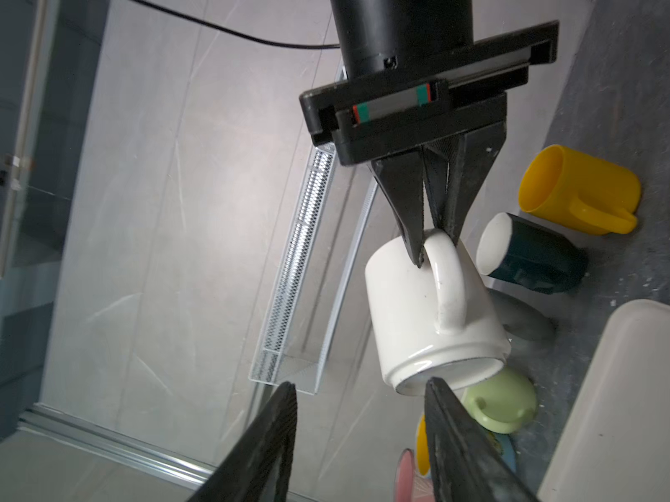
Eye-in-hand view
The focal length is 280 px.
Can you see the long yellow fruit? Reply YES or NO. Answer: NO.
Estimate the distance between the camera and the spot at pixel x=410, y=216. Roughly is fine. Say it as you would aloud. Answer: Fourteen centimetres.
